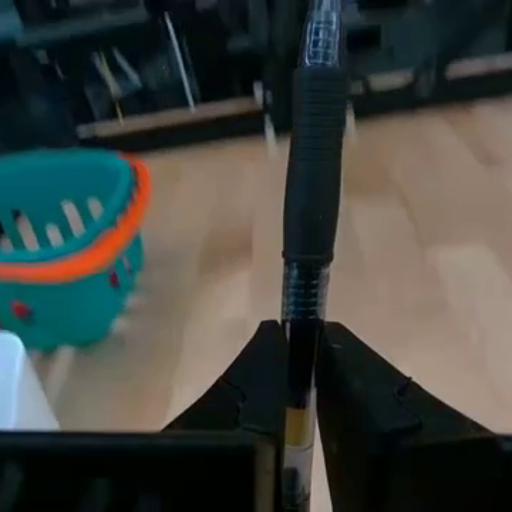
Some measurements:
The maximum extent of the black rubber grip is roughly 3.8 centimetres.
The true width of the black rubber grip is 1.1 centimetres.
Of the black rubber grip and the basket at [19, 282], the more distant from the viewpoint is the basket.
